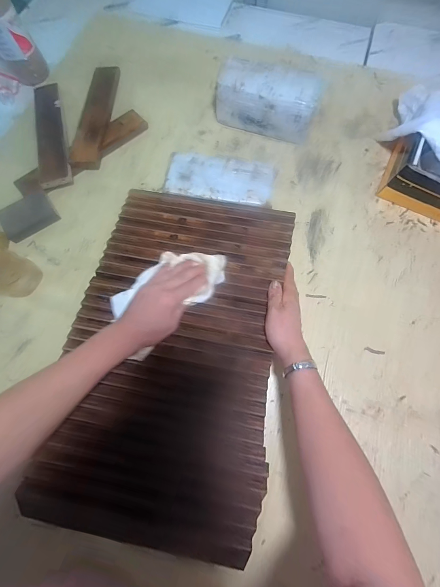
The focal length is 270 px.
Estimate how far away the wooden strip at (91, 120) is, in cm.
60.5
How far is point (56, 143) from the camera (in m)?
0.587
